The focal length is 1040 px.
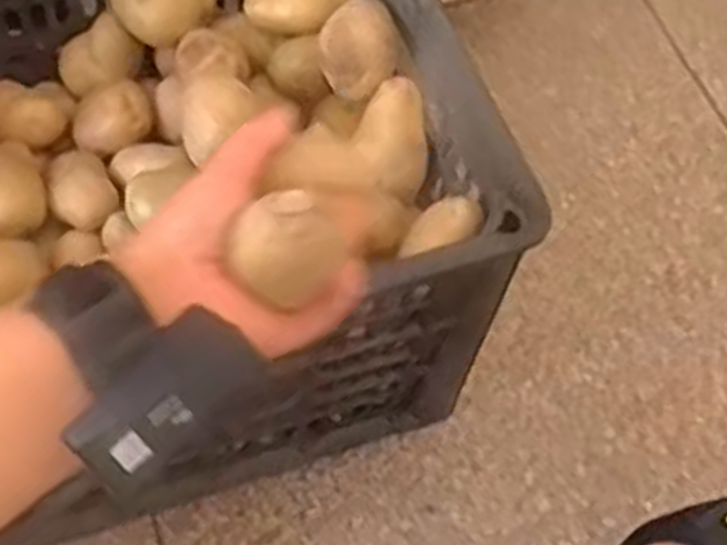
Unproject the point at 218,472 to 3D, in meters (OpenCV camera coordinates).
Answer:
(-0.108, 0.150, 0.769)

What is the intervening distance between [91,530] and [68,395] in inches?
17.02

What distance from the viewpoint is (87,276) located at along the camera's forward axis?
39.4 centimetres

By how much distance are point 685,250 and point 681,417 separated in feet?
0.521

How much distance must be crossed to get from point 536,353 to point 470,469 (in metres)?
0.113

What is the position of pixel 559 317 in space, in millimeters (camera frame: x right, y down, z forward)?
(162, 38, 887)

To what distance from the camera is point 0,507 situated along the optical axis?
35.2cm

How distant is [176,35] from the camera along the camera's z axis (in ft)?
2.413

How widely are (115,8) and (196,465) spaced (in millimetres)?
339

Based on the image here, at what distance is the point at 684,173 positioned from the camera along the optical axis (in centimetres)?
97.6

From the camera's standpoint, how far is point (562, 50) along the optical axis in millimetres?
1038

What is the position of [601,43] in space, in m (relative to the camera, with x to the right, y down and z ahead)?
(0.229, -0.222, 1.046)

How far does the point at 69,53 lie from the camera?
2.478 feet

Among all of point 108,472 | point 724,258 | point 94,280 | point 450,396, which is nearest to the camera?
point 108,472

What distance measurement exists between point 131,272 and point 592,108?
0.688 m

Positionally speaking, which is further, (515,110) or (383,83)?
(515,110)

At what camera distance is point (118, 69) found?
2.446 ft

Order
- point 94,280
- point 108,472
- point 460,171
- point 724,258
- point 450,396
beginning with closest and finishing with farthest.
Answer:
point 108,472 < point 94,280 < point 460,171 < point 450,396 < point 724,258

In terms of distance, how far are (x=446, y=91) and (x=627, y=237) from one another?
0.349m

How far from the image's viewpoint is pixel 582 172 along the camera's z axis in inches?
38.05

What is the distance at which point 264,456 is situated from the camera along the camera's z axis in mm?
779

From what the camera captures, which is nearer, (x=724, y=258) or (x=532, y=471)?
(x=532, y=471)

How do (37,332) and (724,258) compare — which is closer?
(37,332)
